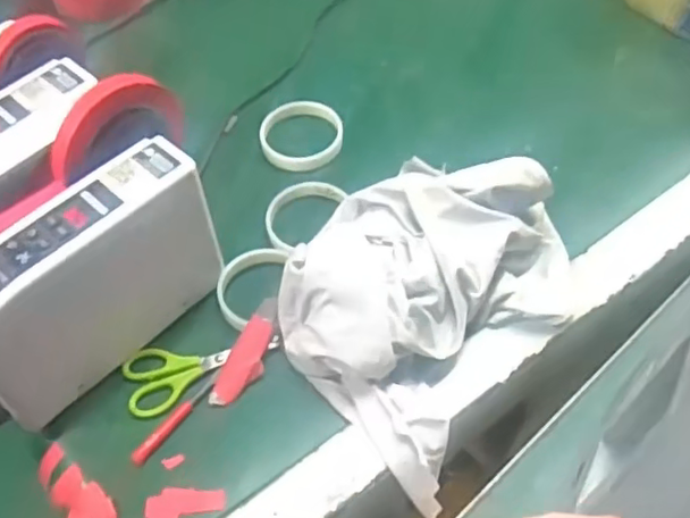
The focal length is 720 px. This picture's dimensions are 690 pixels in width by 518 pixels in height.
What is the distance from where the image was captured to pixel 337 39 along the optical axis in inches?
33.93

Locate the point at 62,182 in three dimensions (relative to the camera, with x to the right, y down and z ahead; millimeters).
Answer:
(-216, -59, 544)

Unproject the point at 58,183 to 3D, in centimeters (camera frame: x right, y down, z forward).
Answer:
(-22.0, -5.8, 54.5)

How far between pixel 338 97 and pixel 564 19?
0.900 ft

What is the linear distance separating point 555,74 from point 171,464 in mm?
564

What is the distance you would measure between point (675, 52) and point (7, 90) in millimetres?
680

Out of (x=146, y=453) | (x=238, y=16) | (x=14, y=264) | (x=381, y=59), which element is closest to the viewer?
(x=14, y=264)

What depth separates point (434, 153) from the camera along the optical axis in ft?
2.421

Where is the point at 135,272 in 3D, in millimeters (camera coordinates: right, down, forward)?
(-164, 10, 555)

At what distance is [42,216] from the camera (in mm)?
510

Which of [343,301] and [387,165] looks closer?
[343,301]

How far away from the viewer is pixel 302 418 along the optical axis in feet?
1.858

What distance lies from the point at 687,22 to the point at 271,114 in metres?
0.456

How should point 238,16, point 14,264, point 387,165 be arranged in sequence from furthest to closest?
point 238,16 > point 387,165 > point 14,264

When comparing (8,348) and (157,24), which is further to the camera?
(157,24)

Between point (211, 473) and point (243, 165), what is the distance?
31.2 centimetres

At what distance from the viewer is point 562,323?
0.592 meters

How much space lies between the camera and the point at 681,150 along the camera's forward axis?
2.365ft

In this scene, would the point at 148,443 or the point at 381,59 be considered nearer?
the point at 148,443

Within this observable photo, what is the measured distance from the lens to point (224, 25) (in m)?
0.918

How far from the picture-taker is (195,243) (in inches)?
23.29

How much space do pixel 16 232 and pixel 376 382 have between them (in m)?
0.288

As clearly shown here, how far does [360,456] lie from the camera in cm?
53.7
